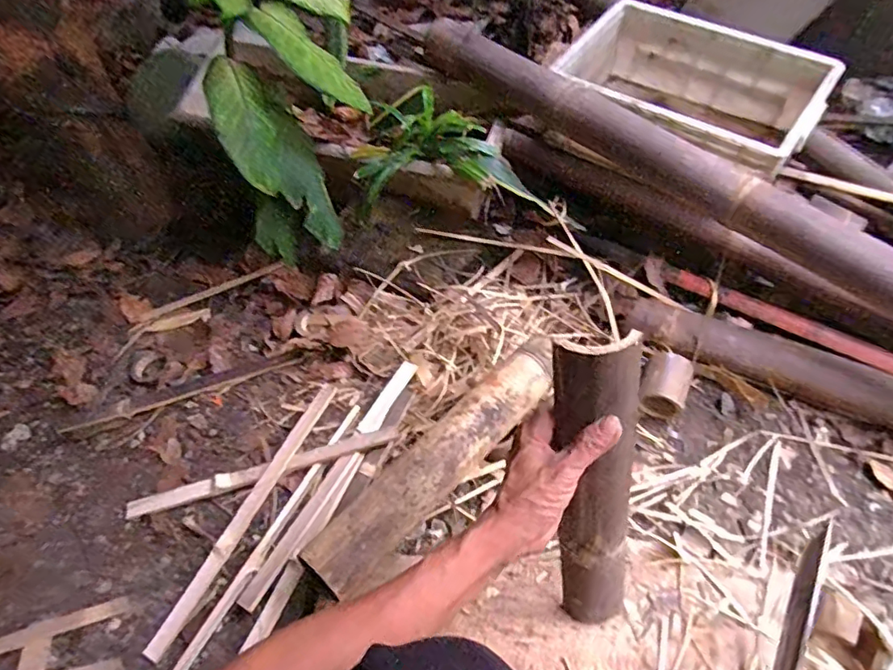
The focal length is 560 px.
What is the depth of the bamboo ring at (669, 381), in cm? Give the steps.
Edge pixels: (674, 353), (655, 417)
True span ≈ 10.3 cm
Span in the image = √((674 - 655)² + (417 - 353)²) = 67 px
Distance = focal length · true span / span in the image = 560 · 10.3 / 67 = 86.1 cm
